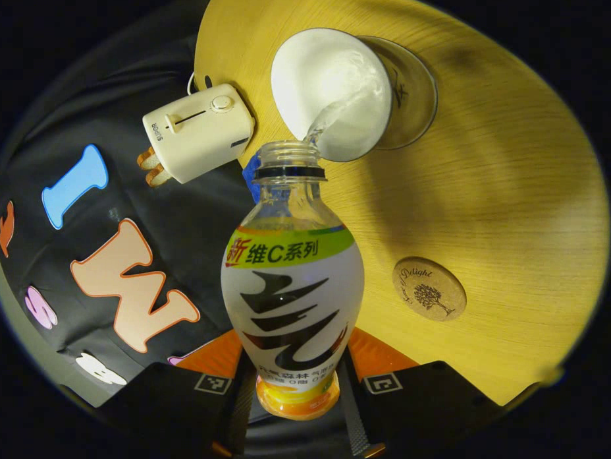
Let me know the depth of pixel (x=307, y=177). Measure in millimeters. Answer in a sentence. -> Pixel (x=307, y=177) has a depth from the camera of 87 mm.
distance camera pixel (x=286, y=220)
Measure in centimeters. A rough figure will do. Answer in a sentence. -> The camera sees pixel (x=286, y=220) at a depth of 8 cm.
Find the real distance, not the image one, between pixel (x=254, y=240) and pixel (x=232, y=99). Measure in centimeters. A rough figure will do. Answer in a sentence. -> The direct distance between pixel (x=254, y=240) and pixel (x=232, y=99) works out to 32 cm.
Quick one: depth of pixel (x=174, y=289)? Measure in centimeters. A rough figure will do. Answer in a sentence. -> Pixel (x=174, y=289) has a depth from the camera of 52 cm.
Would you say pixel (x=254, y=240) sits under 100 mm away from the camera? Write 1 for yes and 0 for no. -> 1
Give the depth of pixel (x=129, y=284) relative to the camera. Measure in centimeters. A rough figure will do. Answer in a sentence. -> Measured from the camera, pixel (x=129, y=284) is 44 cm away.
